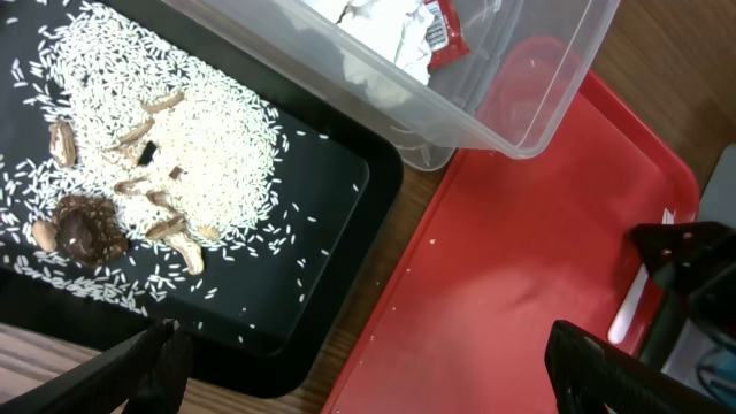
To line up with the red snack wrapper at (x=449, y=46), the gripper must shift right.
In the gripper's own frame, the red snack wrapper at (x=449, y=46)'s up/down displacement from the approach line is 6 cm up.
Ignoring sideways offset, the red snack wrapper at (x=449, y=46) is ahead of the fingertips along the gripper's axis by 24 cm.
